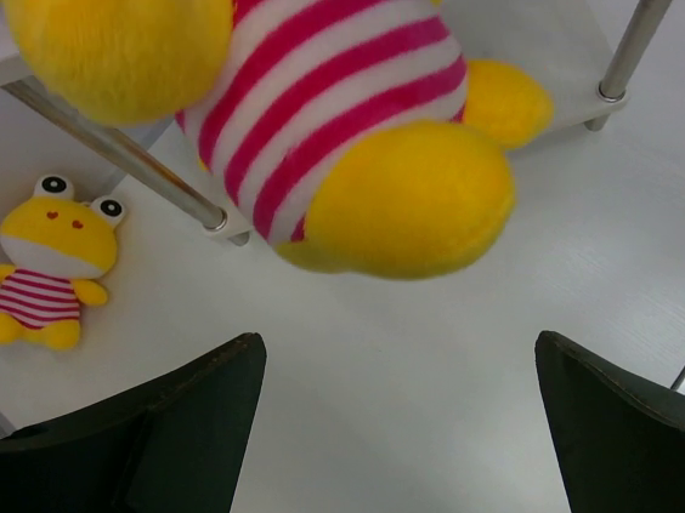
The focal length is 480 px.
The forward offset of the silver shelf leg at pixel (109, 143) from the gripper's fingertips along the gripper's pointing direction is 235 mm.
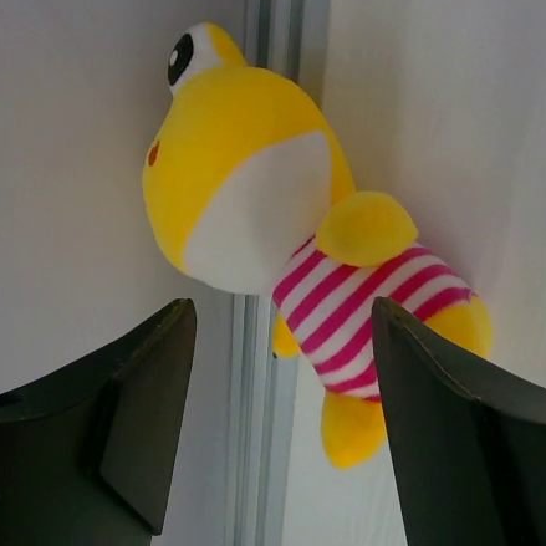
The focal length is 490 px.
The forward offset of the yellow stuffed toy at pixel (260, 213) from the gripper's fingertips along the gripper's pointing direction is 52 mm.
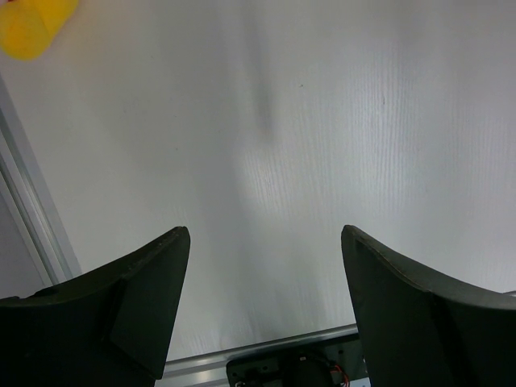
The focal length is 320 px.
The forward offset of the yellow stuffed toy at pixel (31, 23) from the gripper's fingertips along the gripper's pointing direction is 155 mm.
